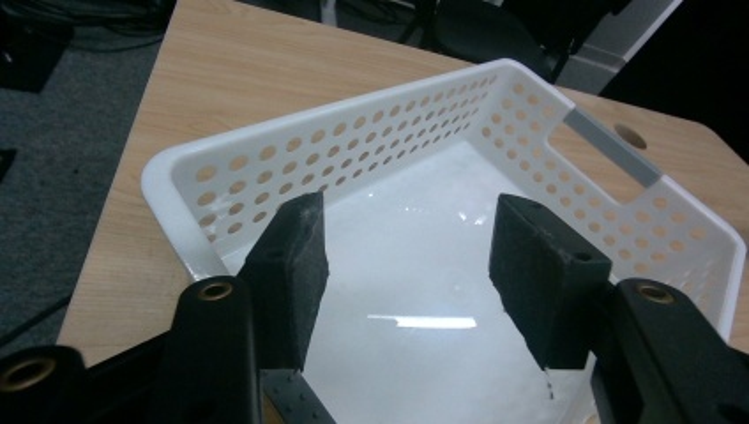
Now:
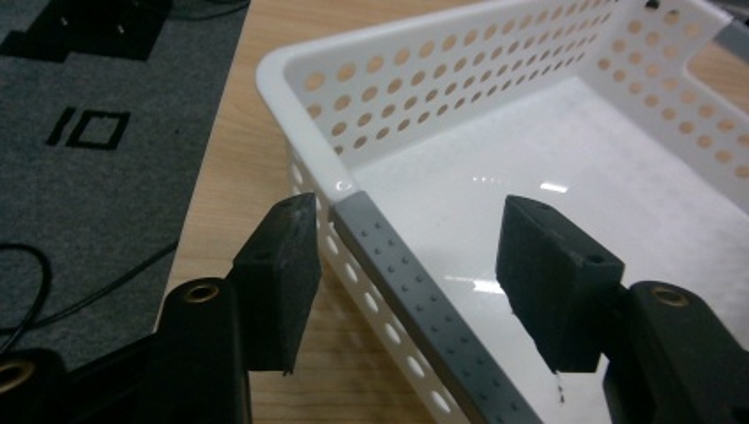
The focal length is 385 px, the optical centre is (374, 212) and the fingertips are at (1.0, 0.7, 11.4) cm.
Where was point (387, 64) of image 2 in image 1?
[280, 151]
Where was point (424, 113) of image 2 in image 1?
[323, 185]
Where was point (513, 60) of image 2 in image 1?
[404, 135]
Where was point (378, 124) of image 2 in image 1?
[277, 199]
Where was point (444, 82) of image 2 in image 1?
[339, 159]
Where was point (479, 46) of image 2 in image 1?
[370, 128]
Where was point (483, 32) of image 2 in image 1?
[371, 117]
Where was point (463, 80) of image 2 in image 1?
[358, 155]
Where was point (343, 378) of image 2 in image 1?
out of view
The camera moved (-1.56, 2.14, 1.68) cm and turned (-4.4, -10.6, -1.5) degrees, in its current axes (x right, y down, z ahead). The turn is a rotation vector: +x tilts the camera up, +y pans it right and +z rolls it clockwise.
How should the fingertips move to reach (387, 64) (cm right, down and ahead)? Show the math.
Same point in image 1: (280, 151)
Lens distortion: small
Corrected for the turn = (280, 151) rotated by (4.4, 10.6, 1.5) degrees = (354, 121)
Parallax in y = 121 - 64 = 57 px
Pixels from centre = 121 - 212 = -91 px
Depth = (focal length * move down - pixels from centre * move ahead) / parallax = (385 * 2.14 - (-91) * 1.68) / 57 = (823.9 - (-152.88)) / 57 = 976.78 / 57 = 17.1 cm
Right of the camera = (x - centre x) * depth / focal length = (387 - 374) * 17.1 / 385 = 0.6 cm
Down from the camera = (y - centre y) * depth / focal length = (64 - 212) * 17.1 / 385 = -6.6 cm
Offset = (right, down, depth) - fingertips = (0.6, -6.6, 17.1) - (1.0, 0.7, 11.4) = (-0.4, -7.3, 5.7) cm
Between the fingers? no
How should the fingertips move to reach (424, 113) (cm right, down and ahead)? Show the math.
Same point in image 1: (323, 185)
Lens distortion: small
Corrected for the turn = (323, 185) rotated by (4.4, 10.6, 1.5) degrees = (396, 155)
Parallax in y = 155 - 113 = 42 px
Pixels from centre = 155 - 212 = -57 px
Depth = (focal length * move down - pixels from centre * move ahead) / parallax = (385 * 2.14 - (-57) * 1.68) / 42 = (823.9 - (-95.76)) / 42 = 919.66 / 42 = 21.9 cm
Right of the camera = (x - centre x) * depth / focal length = (424 - 374) * 21.9 / 385 = 2.8 cm
Down from the camera = (y - centre y) * depth / focal length = (113 - 212) * 21.9 / 385 = -5.6 cm
Offset = (right, down, depth) - fingertips = (2.8, -5.6, 21.9) - (1.0, 0.7, 11.4) = (1.8, -6.3, 10.5) cm
Between the fingers? no
